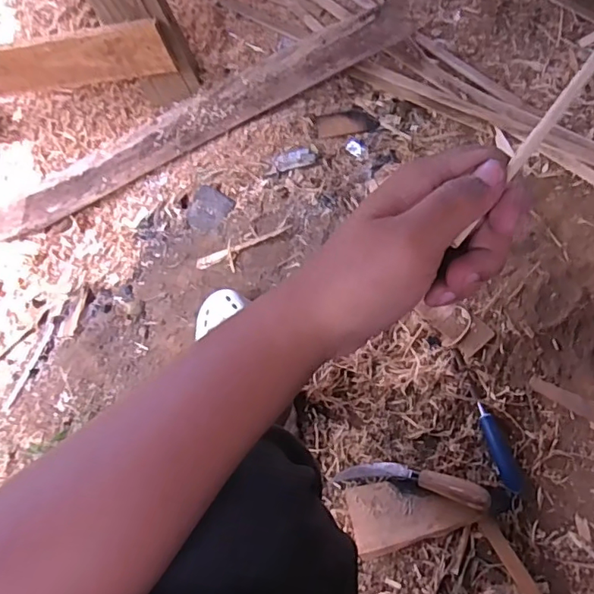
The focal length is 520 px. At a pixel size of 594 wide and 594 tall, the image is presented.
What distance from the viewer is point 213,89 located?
115.9 cm

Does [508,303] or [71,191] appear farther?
[71,191]

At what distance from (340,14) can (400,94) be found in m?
0.322

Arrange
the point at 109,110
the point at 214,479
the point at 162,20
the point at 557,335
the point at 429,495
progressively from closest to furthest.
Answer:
the point at 214,479 < the point at 429,495 < the point at 557,335 < the point at 162,20 < the point at 109,110

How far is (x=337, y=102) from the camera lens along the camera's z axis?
41.42 inches

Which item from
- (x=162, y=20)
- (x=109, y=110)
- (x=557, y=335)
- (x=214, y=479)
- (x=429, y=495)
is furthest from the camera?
(x=109, y=110)

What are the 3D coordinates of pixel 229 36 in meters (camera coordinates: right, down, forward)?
(-0.131, -0.554, 1.201)

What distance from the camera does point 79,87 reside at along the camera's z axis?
1.269 metres

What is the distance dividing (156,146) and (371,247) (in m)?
1.044

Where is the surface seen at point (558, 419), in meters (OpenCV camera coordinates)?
(0.367, 0.172, 0.672)

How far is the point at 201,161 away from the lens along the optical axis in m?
1.102

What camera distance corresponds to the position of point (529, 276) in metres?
0.774

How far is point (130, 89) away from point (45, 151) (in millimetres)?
273

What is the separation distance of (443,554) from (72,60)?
112.1 centimetres

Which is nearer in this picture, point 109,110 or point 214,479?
point 214,479

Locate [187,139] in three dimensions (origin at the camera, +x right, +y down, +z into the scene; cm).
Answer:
(-21.2, -31.5, 114.6)

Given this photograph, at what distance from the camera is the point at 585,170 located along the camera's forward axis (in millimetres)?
823

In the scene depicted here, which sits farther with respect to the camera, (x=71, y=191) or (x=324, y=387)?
(x=71, y=191)

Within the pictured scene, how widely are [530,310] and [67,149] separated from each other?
1094 millimetres

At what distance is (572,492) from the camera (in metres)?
0.619

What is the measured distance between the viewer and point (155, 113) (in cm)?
122.0

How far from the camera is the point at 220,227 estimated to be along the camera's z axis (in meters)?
1.001

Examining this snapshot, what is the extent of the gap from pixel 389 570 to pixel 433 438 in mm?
178
